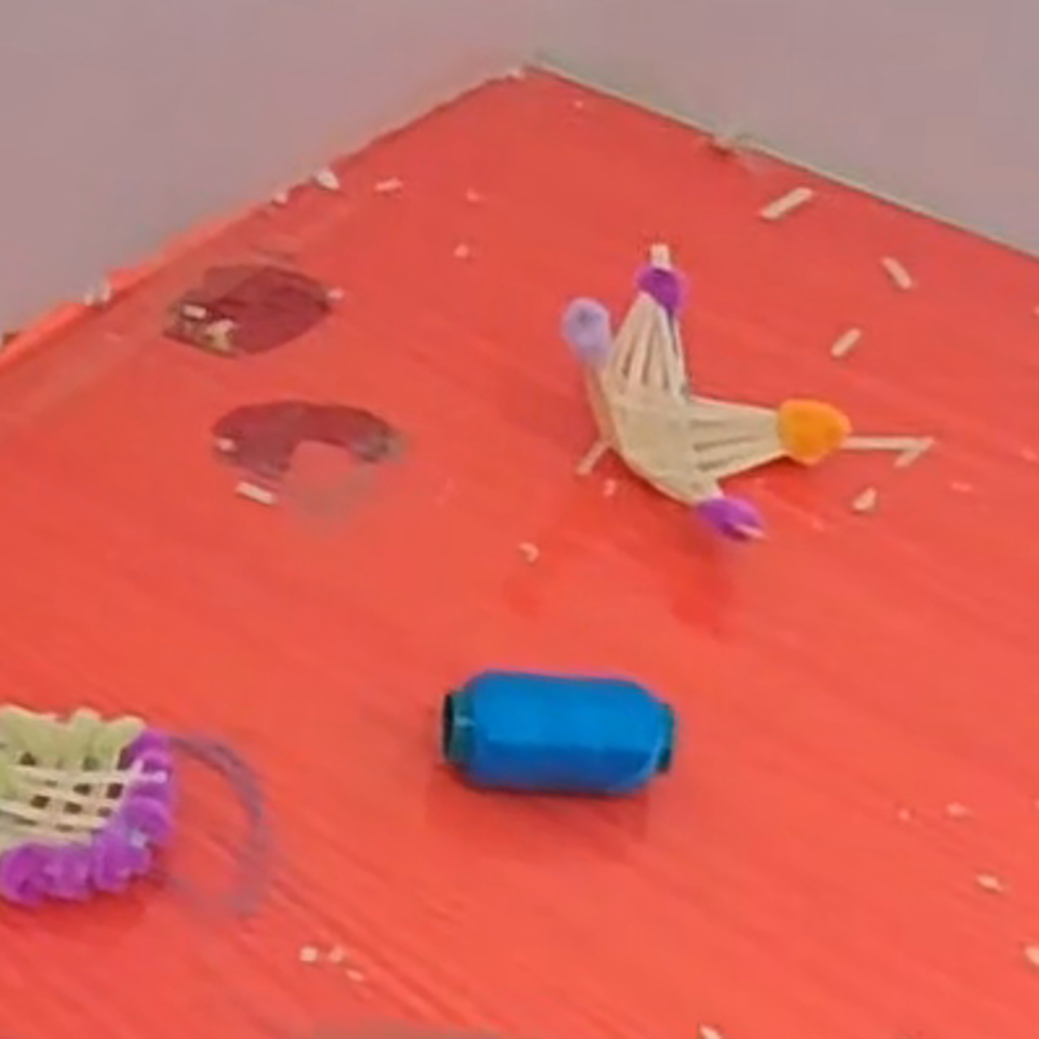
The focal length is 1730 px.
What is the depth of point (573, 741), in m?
0.414
